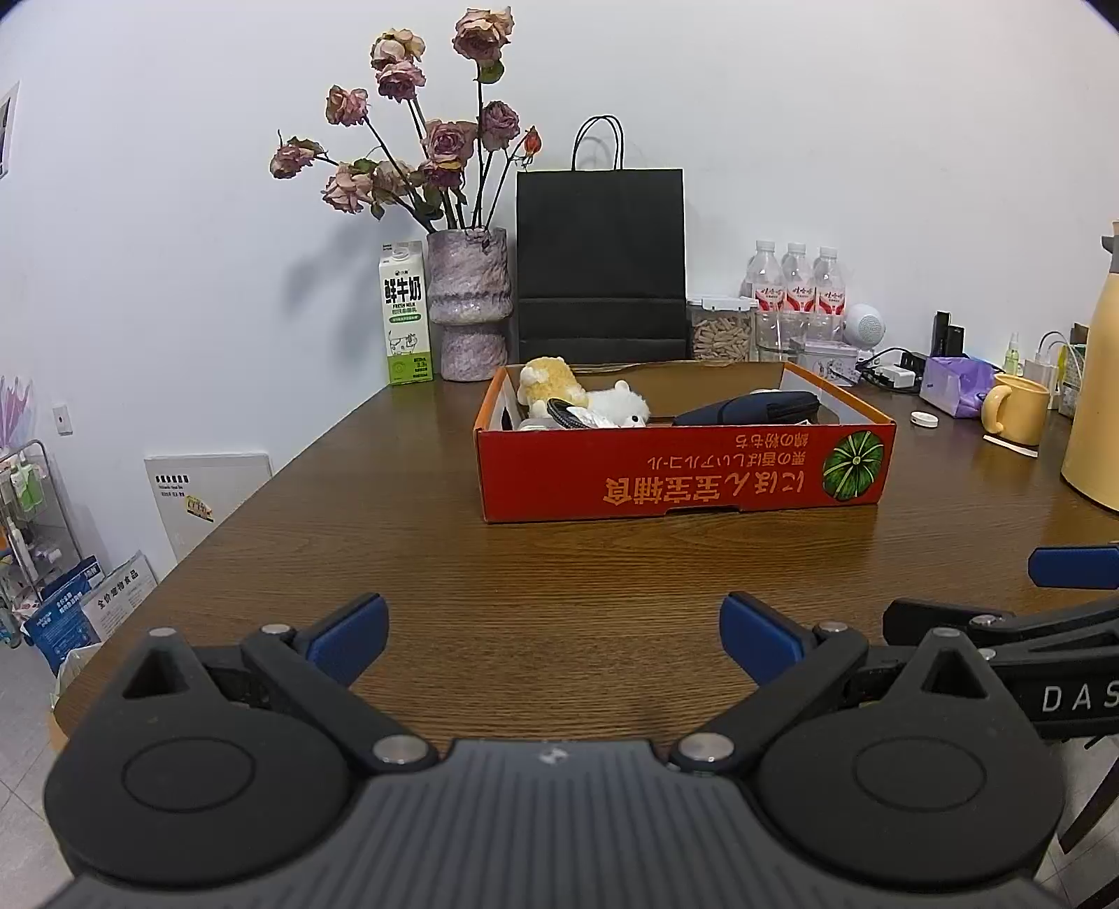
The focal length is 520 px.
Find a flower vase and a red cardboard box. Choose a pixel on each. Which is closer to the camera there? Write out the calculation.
Flower vase: pixel (468, 291), depth ~ 74.8 cm
Red cardboard box: pixel (561, 475), depth ~ 36.2 cm
Depths: 36.2 < 74.8
Answer: red cardboard box
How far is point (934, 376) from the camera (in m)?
0.636
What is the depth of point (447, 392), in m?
0.750
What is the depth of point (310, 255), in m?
0.848
